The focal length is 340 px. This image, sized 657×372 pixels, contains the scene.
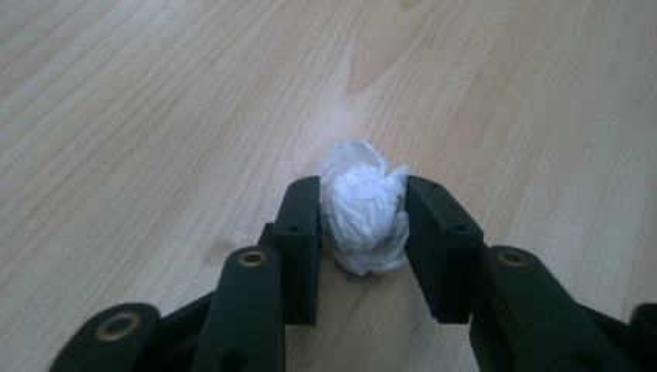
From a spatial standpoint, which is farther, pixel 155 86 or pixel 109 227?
pixel 155 86

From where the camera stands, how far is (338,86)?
0.143 metres

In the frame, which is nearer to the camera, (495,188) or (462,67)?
(495,188)

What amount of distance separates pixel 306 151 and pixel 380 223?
0.177 feet

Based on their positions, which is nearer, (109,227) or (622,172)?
(109,227)

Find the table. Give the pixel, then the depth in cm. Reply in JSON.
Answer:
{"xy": [155, 117], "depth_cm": 13.2}

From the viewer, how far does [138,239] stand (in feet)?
0.378

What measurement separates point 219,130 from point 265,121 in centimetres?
1.8

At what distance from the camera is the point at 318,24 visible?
0.155 meters

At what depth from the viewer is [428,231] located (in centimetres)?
8.1

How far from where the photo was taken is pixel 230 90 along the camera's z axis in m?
0.139

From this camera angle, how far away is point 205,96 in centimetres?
13.7

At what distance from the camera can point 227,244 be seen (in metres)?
0.116

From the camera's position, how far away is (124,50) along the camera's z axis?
0.142 metres

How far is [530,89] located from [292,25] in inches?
4.40

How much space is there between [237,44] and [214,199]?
7.2 cm

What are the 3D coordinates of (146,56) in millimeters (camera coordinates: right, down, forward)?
(-77, -55, 141)

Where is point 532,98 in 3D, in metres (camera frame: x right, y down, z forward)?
(0.091, -0.039, 0.149)
